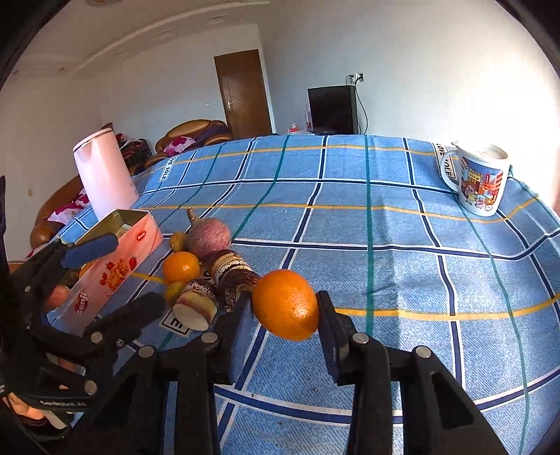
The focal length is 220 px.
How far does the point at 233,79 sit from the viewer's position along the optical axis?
3.278m

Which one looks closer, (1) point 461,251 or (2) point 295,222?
(1) point 461,251

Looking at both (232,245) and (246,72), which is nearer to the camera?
(232,245)

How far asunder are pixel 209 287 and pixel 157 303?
0.060 metres

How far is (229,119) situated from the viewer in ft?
12.308

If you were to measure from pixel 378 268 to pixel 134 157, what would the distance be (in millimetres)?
4128

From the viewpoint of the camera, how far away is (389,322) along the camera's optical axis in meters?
0.138

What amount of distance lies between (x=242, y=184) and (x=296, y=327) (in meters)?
0.321

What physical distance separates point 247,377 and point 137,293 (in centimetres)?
16.3

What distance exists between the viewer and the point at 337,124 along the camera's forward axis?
152.6 cm

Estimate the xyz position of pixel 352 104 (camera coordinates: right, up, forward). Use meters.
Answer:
(0.495, 0.968, 1.241)

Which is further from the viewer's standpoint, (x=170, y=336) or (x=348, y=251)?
(x=348, y=251)

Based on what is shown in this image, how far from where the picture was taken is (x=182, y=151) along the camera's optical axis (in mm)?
2912

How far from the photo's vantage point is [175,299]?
168 mm

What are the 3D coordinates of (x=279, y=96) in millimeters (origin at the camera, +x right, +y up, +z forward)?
(-63, 2539, 3156)

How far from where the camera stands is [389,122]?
117.3 centimetres

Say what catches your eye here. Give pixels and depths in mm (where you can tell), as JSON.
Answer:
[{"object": "printed mug", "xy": [480, 180]}, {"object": "pink kettle", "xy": [104, 175], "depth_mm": 356}, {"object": "blue tablecloth", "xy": [385, 245], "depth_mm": 203}]

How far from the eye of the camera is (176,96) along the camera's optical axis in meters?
3.065
